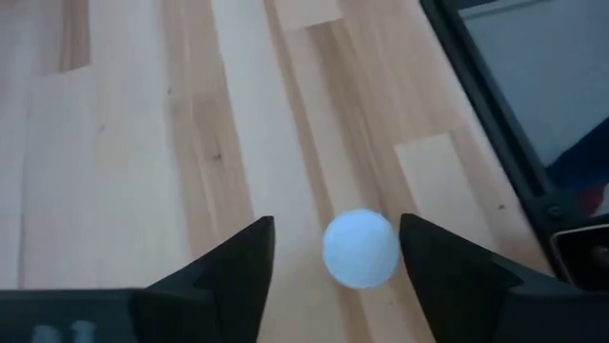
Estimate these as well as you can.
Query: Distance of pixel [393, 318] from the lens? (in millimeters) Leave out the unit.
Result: 153
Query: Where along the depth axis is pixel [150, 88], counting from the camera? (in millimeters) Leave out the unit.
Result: 208
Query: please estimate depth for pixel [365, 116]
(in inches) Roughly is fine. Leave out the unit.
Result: 8
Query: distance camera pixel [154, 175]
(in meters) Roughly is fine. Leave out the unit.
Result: 0.19
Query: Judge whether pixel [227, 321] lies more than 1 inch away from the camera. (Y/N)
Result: Y
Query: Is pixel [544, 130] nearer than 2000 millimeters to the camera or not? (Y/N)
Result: Y
